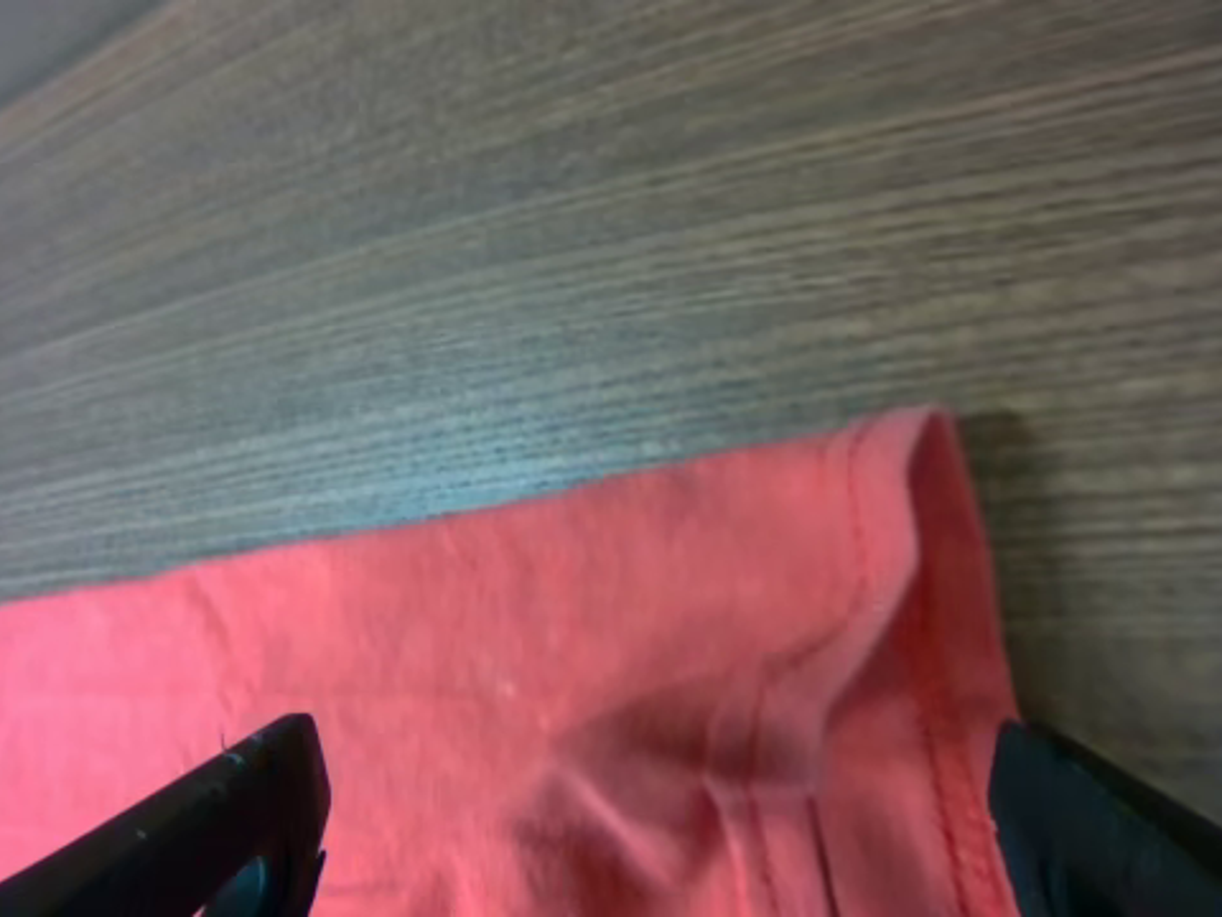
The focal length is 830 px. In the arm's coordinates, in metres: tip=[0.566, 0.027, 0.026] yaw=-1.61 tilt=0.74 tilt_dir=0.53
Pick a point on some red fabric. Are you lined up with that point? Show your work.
Red fabric: at (642, 676)
Where the gripper would land if lowered vertically: (769, 725)
Error right in the image ≈ -0.023 m
Error up in the image ≈ 0.006 m
Image right, in the arm's axes = (cos(yaw), sin(yaw)) = (cos(-1.61), sin(-1.61)) = (-0.039, -0.999)
Image up, in the arm's axes = (-sin(yaw), cos(yaw)) = (0.999, -0.039)
Move = error right × image right + error up × image up = -0.023 × (-0.039, -0.999) + 0.006 × (0.999, -0.039) = (0.007, 0.023) m
Goal = tip + move = (0.566, 0.027) + (0.007, 0.023) = (0.573, 0.050) m
Length of the move = √(0.007² + 0.023²) = 0.024 m
Lined up (within 0.02 m)? 0.024 ≥ 0.02, so no
